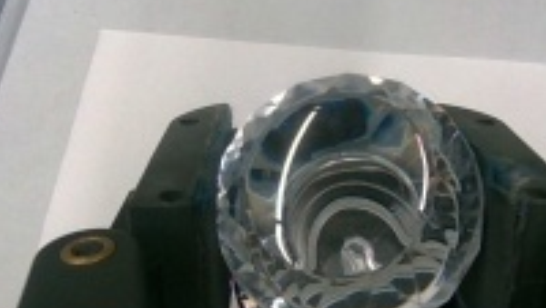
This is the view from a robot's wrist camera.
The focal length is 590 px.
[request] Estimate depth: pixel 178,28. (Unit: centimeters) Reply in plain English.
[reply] 16.2 cm from the camera.
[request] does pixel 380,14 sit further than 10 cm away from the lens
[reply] Yep.
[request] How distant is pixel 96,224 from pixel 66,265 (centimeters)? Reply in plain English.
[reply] Straight line: 7.4 cm.
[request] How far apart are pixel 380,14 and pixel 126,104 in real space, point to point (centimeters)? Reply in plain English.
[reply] Around 6.9 cm.
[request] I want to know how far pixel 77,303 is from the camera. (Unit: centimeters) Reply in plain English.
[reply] Pixel 77,303 sits about 6.7 cm away.
